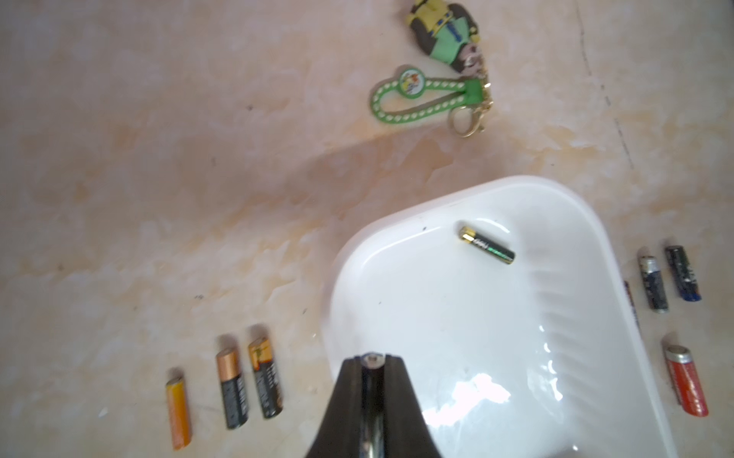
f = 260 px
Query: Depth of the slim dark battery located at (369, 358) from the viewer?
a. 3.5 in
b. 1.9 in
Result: a
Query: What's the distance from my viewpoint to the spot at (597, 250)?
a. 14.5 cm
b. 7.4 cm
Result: a
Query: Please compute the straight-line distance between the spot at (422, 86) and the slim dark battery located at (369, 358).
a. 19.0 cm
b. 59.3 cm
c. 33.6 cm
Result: a
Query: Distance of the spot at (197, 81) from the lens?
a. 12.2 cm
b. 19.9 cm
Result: b
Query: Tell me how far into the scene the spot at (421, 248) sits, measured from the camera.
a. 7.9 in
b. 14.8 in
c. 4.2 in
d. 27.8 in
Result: a
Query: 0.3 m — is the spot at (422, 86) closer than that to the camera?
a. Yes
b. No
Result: a
